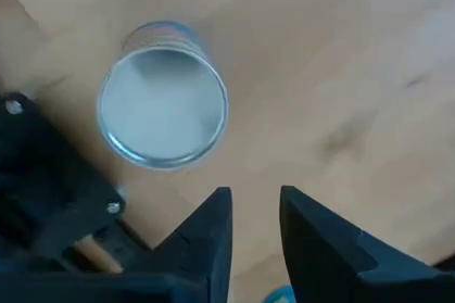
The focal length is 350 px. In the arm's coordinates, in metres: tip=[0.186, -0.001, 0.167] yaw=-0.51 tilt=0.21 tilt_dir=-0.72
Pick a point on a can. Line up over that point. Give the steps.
Can: at (162, 108)
Where the gripper would land: (205, 114)
Error right in the picture: about -0.023 m
Error up in the picture: about 0.004 m
Picture right, in the arm's axes = (cos(yaw), sin(yaw)) = (cos(-0.51), sin(-0.51)) = (0.873, -0.488)
Picture up, in the arm's axes = (-sin(yaw), cos(yaw)) = (0.488, 0.873)
Move = error right * picture right + error up * picture up = -0.023 * (0.873, -0.488) + 0.004 * (0.488, 0.873) = (-0.018, 0.015) m
Goal = tip + move = (0.186, -0.001) + (-0.018, 0.015) = (0.168, 0.014) m
Length of the move = sqrt((-0.018)^2 + 0.015^2) = 0.023 m
Lined up to begin with (within 0.02 m)? 0.023 >= 0.02, so no
